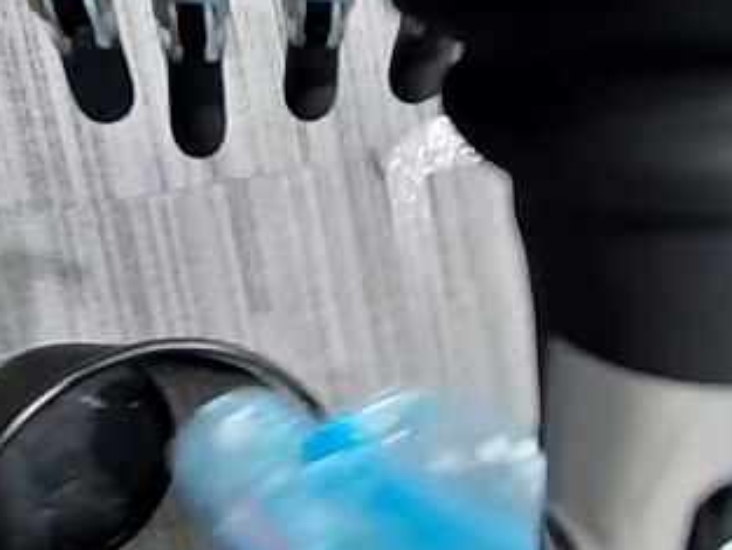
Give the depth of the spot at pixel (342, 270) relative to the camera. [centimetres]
68.1 cm
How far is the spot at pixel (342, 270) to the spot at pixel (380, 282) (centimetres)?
4.7 cm
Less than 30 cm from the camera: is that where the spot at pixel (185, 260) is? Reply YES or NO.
NO
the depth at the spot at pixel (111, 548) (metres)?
0.556 m
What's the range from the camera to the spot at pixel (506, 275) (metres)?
0.817 m
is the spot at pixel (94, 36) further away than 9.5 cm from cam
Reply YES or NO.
YES
